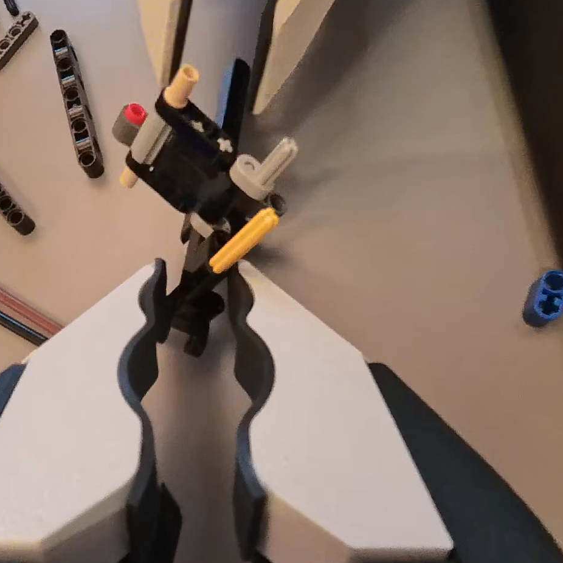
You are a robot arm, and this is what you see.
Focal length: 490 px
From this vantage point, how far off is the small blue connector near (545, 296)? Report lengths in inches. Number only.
6.0
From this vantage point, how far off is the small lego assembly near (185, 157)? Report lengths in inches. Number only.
4.9
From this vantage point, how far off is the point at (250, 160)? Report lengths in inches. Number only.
4.8
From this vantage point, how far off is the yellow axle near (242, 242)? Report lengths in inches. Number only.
4.6
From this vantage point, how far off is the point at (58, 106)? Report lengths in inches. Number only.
7.7
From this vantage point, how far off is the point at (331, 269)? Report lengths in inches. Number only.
6.5
